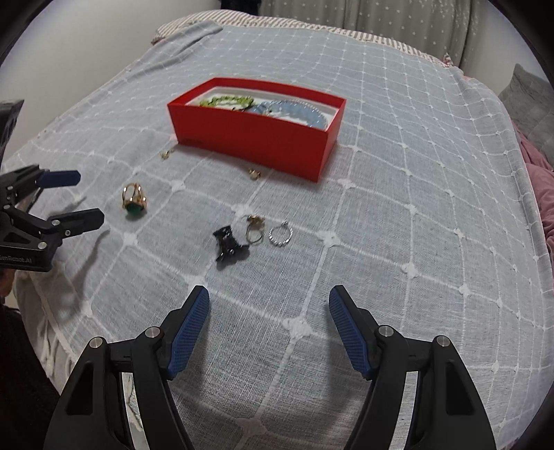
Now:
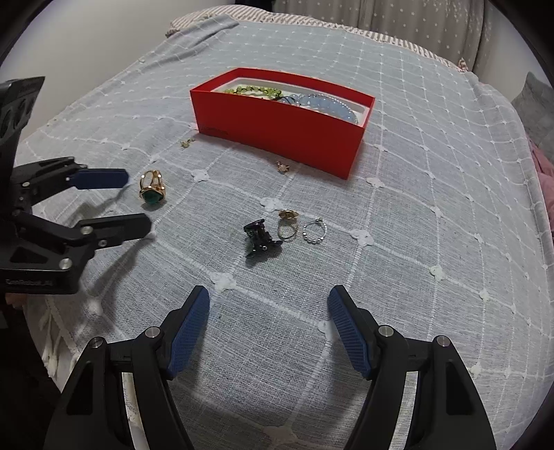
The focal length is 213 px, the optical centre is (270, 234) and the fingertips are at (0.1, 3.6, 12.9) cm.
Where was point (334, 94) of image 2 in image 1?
[308, 98]
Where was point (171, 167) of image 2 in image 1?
[151, 179]
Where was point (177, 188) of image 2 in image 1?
[157, 198]
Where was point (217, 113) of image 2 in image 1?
[193, 125]
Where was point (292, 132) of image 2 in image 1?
[261, 139]
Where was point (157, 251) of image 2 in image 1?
[138, 257]
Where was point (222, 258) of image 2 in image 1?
[195, 263]
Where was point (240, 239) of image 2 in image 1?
[212, 244]
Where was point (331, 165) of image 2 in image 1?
[301, 170]
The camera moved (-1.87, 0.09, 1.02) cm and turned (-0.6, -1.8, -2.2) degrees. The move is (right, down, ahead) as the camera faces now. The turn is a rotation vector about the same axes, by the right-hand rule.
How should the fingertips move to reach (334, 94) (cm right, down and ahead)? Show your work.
Same point in image 1: (308, 98)
Lens distortion: too large to triangulate
Depth ≈ 20.2 cm
Right of the camera ≈ 7.5 cm
Down from the camera ≈ -16.4 cm
From the fingertips = (right, down, depth) - fingertips = (7.5, -16.4, 20.2) - (0.1, 3.6, 12.9) = (7.4, -20.0, 7.3) cm
Between the fingers? no
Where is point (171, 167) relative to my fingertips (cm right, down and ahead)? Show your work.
Same point in image 1: (151, 179)
Lens distortion: too large to triangulate
Depth ≈ 18.9 cm
Right of the camera ≈ -9.9 cm
Down from the camera ≈ -6.6 cm
From the fingertips = (right, down, depth) - fingertips = (-9.9, -6.6, 18.9) - (0.1, 3.6, 12.9) = (-10.0, -10.2, 6.0) cm
Between the fingers? no
